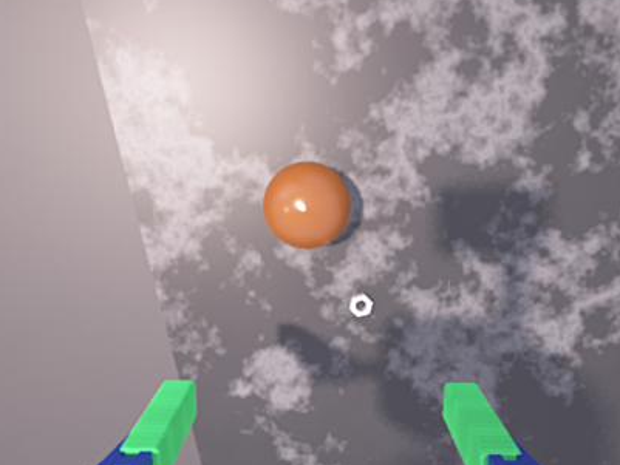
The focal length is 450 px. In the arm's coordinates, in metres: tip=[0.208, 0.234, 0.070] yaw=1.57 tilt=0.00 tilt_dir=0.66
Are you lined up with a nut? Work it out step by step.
Nut: pixel (364, 309)
Where the gripper would land: (319, 303)
Error right in the picture ≈ 0.023 m
Error up in the picture ≈ -0.002 m
Picture right, in the arm's axes = (cos(yaw), sin(yaw)) = (cos(1.57), sin(1.57)) = (0.001, 1.000)
Picture up, in the arm's axes = (-sin(yaw), cos(yaw)) = (-1.000, 0.001)
Move = error right * picture right + error up * picture up = 0.023 * (0.001, 1.000) + (-0.002) * (-1.000, 0.001) = (0.002, 0.023) m
Target = tip + move = (0.208, 0.234) + (0.002, 0.023) = (0.210, 0.257) m
Distance to move = sqrt(0.002^2 + 0.023^2) = 0.023 m
Lined up (within 0.02 m)? 0.023 >= 0.02, so no
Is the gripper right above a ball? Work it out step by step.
Ball: pixel (306, 204)
Where the gripper would land: (319, 303)
Error right in the picture ≈ -0.005 m
Error up in the picture ≈ 0.057 m
Picture right, in the arm's axes = (cos(yaw), sin(yaw)) = (cos(1.57), sin(1.57)) = (0.001, 1.000)
Picture up, in the arm's axes = (-sin(yaw), cos(yaw)) = (-1.000, 0.001)
Move = error right * picture right + error up * picture up = -0.005 * (0.001, 1.000) + 0.057 * (-1.000, 0.001) = (-0.057, -0.005) m
Target = tip + move = (0.208, 0.234) + (-0.057, -0.005) = (0.151, 0.229) m
Distance to move = sqrt((-0.057)^2 + (-0.005)^2) = 0.057 m
Lined up (within 0.02 m)? 0.057 >= 0.02, so no
